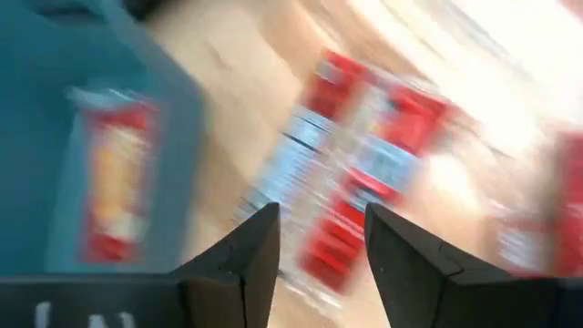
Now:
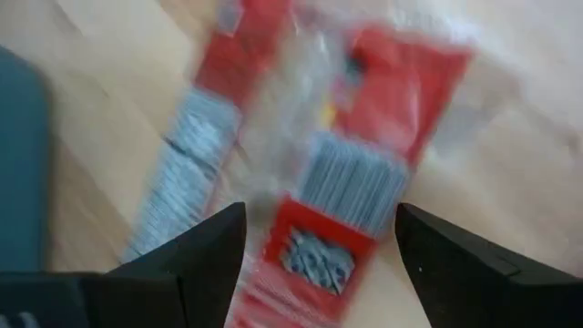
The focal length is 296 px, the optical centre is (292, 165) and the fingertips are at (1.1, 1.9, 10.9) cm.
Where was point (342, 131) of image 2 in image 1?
[385, 137]
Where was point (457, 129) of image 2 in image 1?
[437, 140]
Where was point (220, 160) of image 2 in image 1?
[318, 144]
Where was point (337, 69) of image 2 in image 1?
[383, 106]
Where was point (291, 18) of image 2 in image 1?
[361, 77]
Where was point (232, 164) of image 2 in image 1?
[325, 148]
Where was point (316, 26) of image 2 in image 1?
[374, 82]
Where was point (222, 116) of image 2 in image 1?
[320, 123]
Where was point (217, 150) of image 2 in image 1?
[315, 139]
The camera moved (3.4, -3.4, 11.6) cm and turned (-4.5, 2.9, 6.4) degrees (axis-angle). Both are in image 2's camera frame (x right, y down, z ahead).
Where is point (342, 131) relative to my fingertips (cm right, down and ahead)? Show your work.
Same point in image 1: (385, 137)
Lens distortion: small
Without the rotation = (385, 137) rotated by (4.5, -2.9, -6.4) degrees = (365, 105)
Disparity in y = 105 − 131 = -26 px
Pixels from centre = 105 − 165 = -60 px
Depth = (focal length × move down − pixels from centre × move ahead) ÷ disparity = (296 × (-3.4) − (-60) × 11.6) ÷ (-26) = (-1006.4 − (-696)) ÷ (-26) = -310.4 ÷ (-26) = 11.9 cm
Right of the camera = (x − centre x) × depth ÷ focal length = (342 − 292) × 11.9 ÷ 296 = 2.0 cm
Down from the camera = (y − centre y) × depth ÷ focal length = (131 − 165) × 11.9 ÷ 296 = -1.4 cm
Offset = (right, down, depth) − fingertips = (2.0, -1.4, 11.9) − (1.1, 1.9, 10.9) = (0.9, -3.3, 1.0) cm
Between the fingers? no
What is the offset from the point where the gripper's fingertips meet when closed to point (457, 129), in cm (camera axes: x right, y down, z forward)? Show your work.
Same point in image 1: (437, 140)
Lens distortion: small
Without the rotation = (437, 140) rotated by (4.5, -2.9, -6.4) degrees = (416, 102)
Disparity in x = 416 − 457 = -41 px
Pixels from centre = 416 − 292 = 124 px
Depth = (focal length × move right − pixels from centre × move ahead) ÷ disparity = (296 × 3.4 − 124 × 11.6) ÷ (-41) = (1006.4 − 1438.4) ÷ (-41) = -432 ÷ (-41) = 10.5 cm
Right of the camera = (x − centre x) × depth ÷ focal length = (457 − 292) × 10.5 ÷ 296 = 5.9 cm
Down from the camera = (y − centre y) × depth ÷ focal length = (129 − 165) × 10.5 ÷ 296 = -1.3 cm
Offset = (right, down, depth) − fingertips = (5.9, -1.3, 10.5) − (1.1, 1.9, 10.9) = (4.8, -3.2, -0.4) cm
Between the fingers? no
